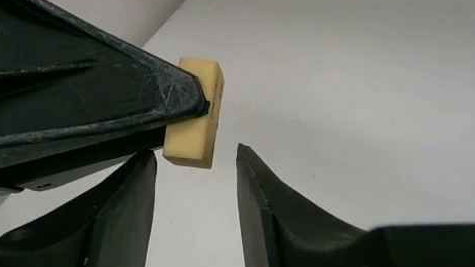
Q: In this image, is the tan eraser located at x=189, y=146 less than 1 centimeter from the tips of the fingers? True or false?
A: False
